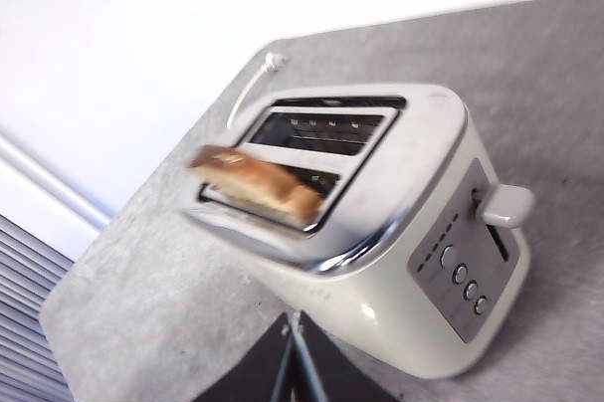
The remaining forward travel before the fingers are even with the toaster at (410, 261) is 0.127 metres.
In this image, the depth of the bread is roughly 0.302 metres.
Measured left/right from the fingertips, the toaster sits 0.065 metres right.
Lining my fingers up with the bread takes a sideways move of 0.024 metres left.
